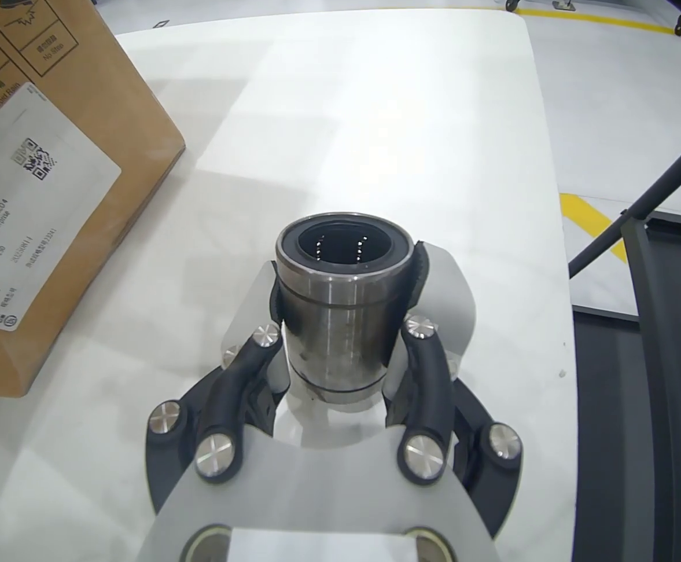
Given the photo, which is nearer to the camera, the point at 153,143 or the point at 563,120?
the point at 153,143

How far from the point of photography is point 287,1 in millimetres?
1880

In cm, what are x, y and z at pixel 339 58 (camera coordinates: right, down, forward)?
(-0.2, -23.5, 26.9)

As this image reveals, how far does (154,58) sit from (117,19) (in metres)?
3.657

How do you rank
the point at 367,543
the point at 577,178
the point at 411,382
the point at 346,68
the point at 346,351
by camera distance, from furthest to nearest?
the point at 577,178 → the point at 346,68 → the point at 346,351 → the point at 411,382 → the point at 367,543

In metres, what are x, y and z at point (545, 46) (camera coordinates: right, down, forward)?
(1.055, -1.196, 1.258)

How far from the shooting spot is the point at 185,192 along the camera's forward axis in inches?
8.62

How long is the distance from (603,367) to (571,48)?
159.6cm

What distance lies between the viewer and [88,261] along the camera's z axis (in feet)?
0.614

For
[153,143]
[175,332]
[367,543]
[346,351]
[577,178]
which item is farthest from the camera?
[577,178]

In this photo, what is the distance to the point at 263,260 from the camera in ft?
0.608

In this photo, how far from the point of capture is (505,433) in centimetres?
7.1

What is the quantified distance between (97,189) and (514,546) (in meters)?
0.314

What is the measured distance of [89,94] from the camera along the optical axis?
0.512 feet

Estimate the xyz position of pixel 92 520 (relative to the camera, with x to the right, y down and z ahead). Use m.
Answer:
(-0.135, 0.132, 0.136)

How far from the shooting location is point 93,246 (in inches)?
7.37

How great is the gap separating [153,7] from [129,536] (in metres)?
3.928

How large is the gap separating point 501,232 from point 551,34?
79.06 inches

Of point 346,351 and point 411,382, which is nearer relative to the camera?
point 411,382

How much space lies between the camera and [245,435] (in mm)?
64

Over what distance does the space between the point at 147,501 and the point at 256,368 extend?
0.438 feet

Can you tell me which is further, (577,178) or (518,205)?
(577,178)

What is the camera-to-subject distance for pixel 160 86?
0.953 feet
